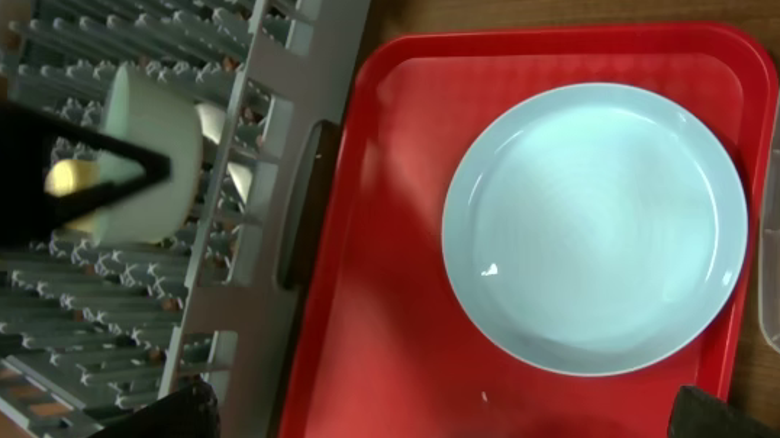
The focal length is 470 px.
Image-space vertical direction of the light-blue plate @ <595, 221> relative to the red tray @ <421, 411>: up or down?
up
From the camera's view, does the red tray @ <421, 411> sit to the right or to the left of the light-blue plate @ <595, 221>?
left
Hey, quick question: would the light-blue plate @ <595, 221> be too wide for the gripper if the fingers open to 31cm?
No.
